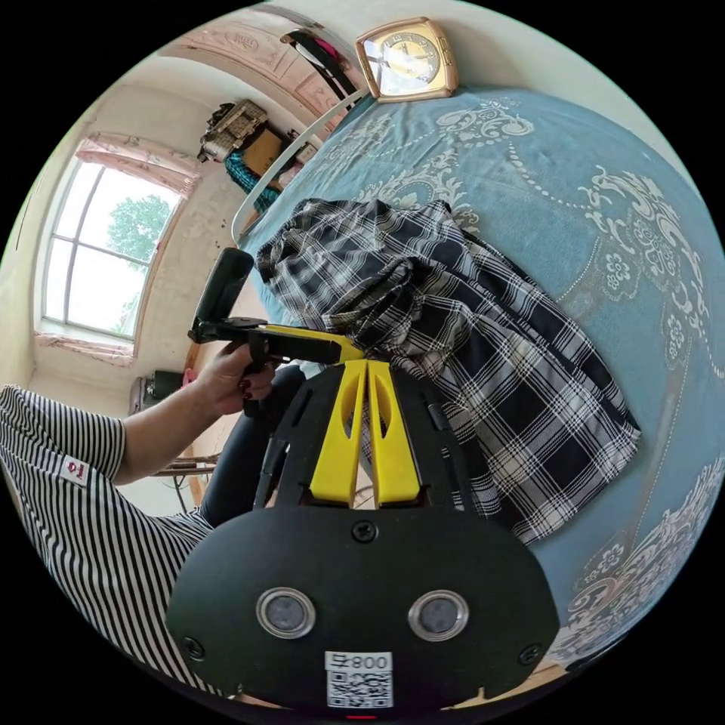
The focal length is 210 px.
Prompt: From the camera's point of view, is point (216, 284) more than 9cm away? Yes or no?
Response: yes

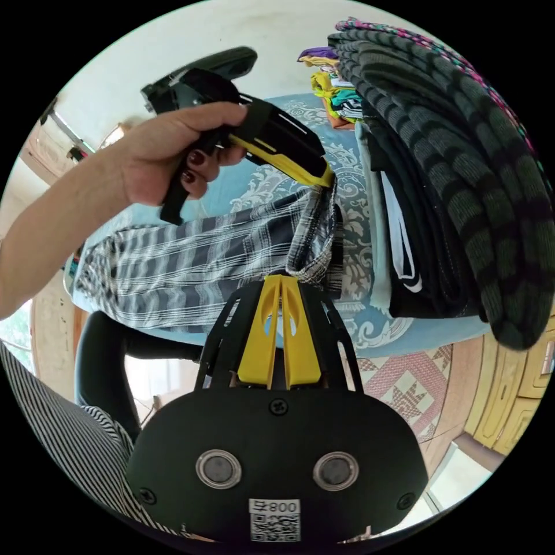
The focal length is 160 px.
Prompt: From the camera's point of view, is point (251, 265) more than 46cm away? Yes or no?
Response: no

